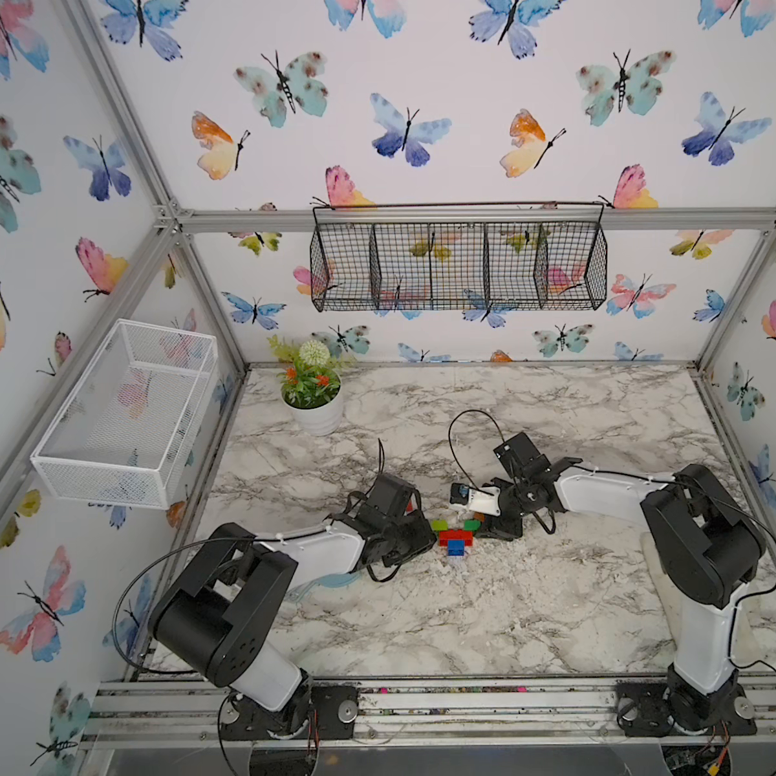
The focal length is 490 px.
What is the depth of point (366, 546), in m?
0.674
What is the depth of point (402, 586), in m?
0.881
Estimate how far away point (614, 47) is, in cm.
76.3
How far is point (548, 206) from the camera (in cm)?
95.8
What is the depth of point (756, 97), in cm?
81.2
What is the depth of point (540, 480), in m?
0.722
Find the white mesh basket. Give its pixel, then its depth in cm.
(134, 416), 88.4 cm
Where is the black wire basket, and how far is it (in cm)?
(465, 255), 99.0 cm
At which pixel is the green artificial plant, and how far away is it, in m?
(310, 377), 0.988 m
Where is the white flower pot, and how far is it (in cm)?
(318, 420), 104.6 cm
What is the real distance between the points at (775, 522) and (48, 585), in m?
1.286
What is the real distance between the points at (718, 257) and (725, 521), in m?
0.713
